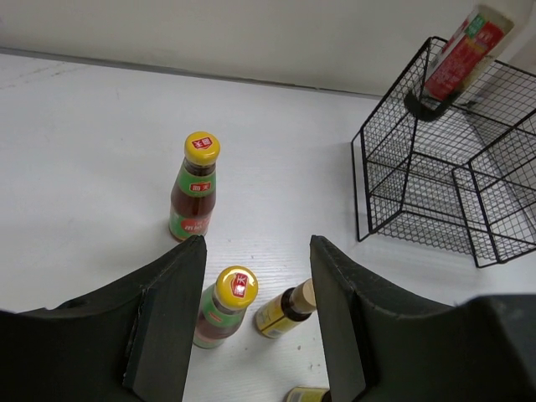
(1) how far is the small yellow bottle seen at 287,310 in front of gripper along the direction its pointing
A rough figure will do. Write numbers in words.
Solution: Forty-six millimetres
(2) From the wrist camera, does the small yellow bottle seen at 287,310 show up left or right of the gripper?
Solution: Right
